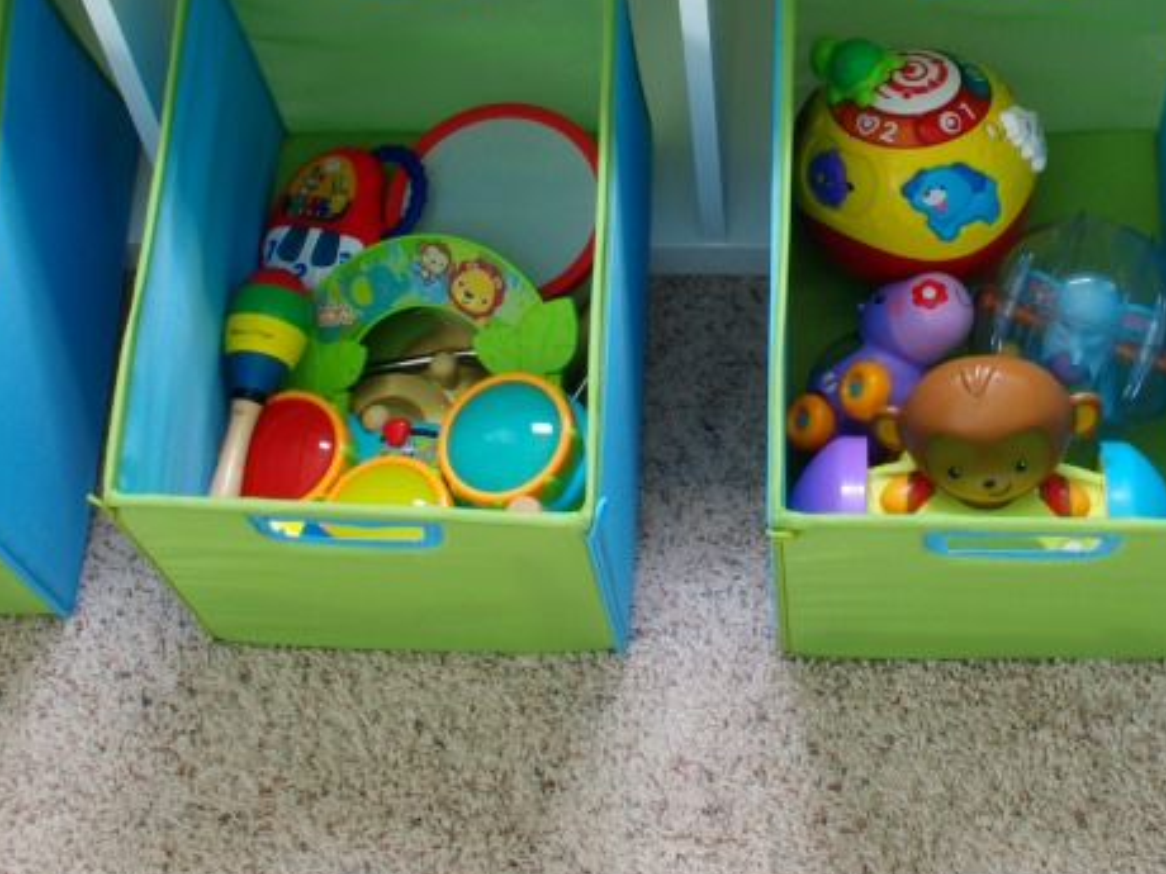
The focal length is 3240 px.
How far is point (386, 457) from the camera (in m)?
2.120
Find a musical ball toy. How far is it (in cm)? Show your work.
Position in the image: (911, 160)
Edge pixels: (802, 105), (1022, 214)
Span in pixels = sqrt((1022 - 802)^2 + (214 - 105)^2) = 246 px
Real span: about 16.4 cm
Distance from the camera = focal length * real span / span in pixels = 3240 * 16.4 / 246 = 216.0 cm
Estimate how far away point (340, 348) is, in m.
2.195
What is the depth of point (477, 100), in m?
2.325
